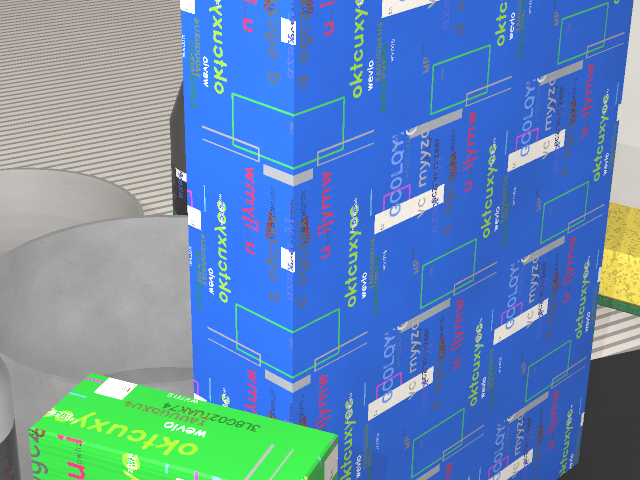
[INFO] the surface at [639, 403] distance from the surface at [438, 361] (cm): 22.2
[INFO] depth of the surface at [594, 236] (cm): 60.7
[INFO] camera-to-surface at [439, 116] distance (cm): 48.9
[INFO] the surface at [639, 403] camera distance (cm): 72.2
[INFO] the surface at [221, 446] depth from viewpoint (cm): 41.5
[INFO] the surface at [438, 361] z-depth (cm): 54.2
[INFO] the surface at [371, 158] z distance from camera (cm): 46.7
